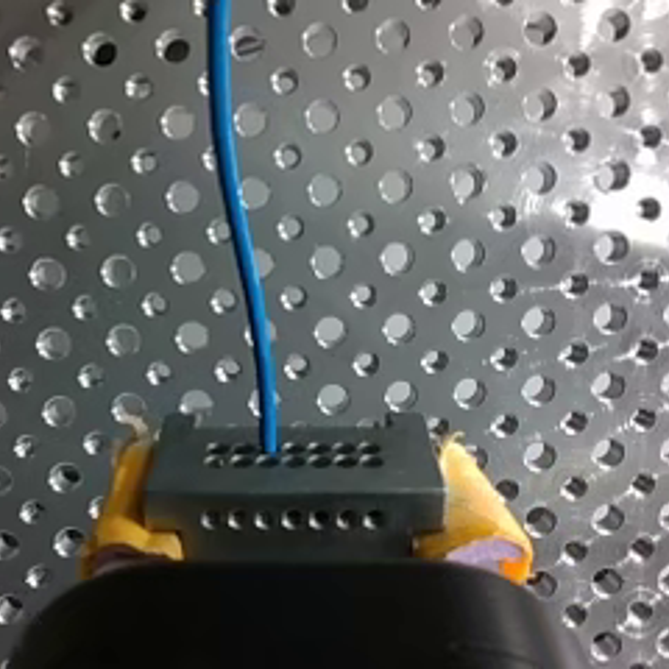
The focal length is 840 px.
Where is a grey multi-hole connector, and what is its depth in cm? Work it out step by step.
Pixel: (330, 500)
Endpoints: (146, 487), (441, 487)
Size in the image = 441 - 146 = 295 px
True size: about 4.0 cm
Depth = focal length * true size / size in the image = 840 * 4.0 / 295 = 11.4 cm
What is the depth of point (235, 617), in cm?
7.9
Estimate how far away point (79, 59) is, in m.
0.231
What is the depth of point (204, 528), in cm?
11.6
